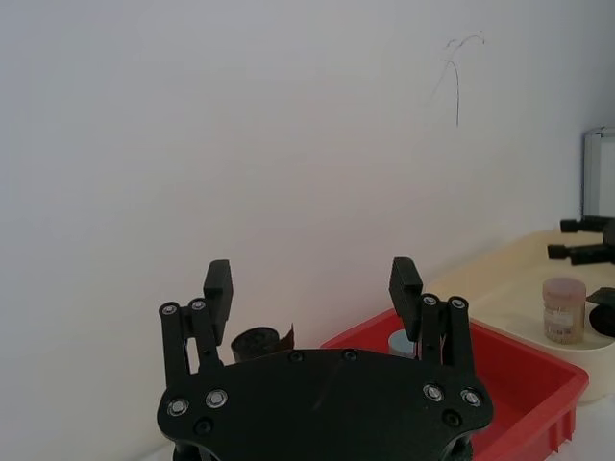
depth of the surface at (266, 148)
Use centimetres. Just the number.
49.6

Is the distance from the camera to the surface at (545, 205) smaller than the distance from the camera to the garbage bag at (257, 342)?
no

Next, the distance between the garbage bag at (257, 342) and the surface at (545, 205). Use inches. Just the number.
29.9

